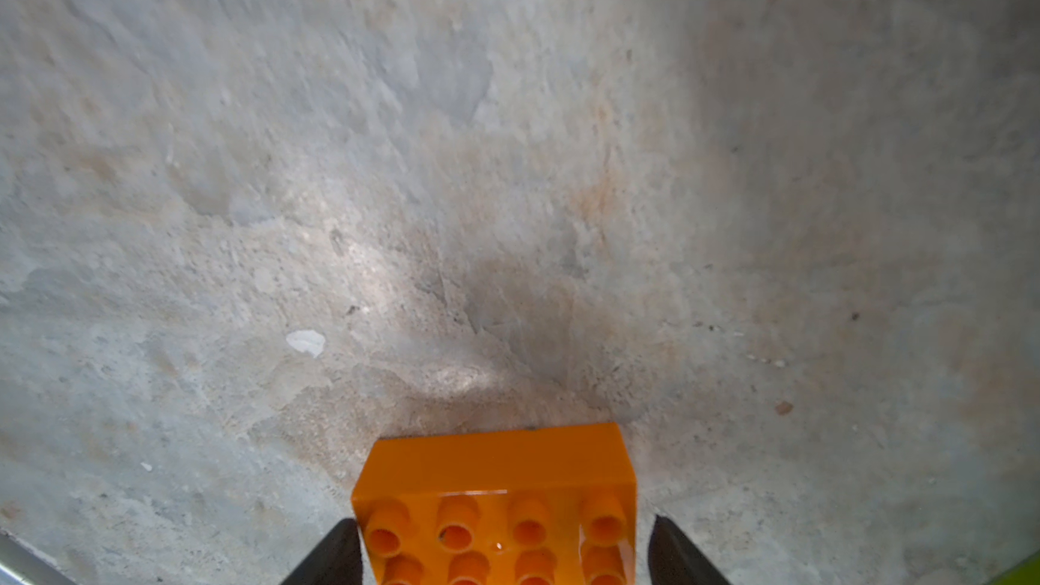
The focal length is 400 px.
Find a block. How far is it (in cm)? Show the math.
Location: (494, 512)
Endpoints: (359, 524), (636, 510)
Size in pixels = sqrt((636 - 359)^2 + (524 - 510)^2) = 277 px
Actual size: about 6.2 cm
Distance = focal length * actual size / size in pixels = 400 * 6.2 / 277 = 9.0 cm
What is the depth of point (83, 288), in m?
0.098
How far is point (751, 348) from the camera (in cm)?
9.7
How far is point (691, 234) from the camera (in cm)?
8.9
